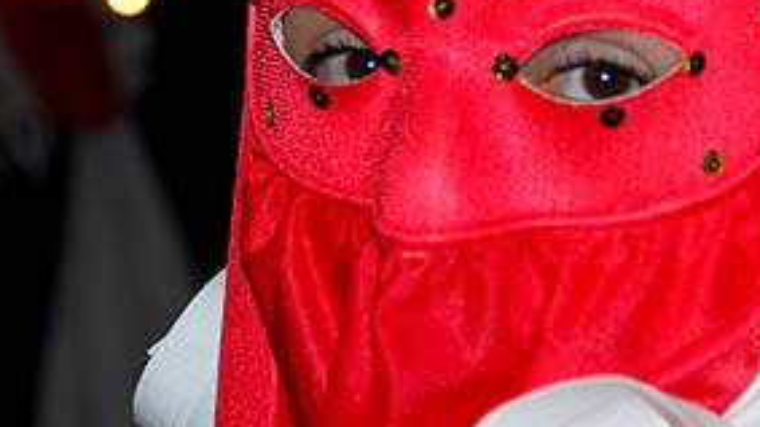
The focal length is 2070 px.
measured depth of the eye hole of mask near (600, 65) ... 61.3 centimetres
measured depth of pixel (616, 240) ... 60.9 centimetres
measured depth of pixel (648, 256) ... 60.6 centimetres
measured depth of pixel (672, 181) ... 60.7 centimetres
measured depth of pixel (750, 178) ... 60.8 centimetres
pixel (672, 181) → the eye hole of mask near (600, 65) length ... 4.0 centimetres
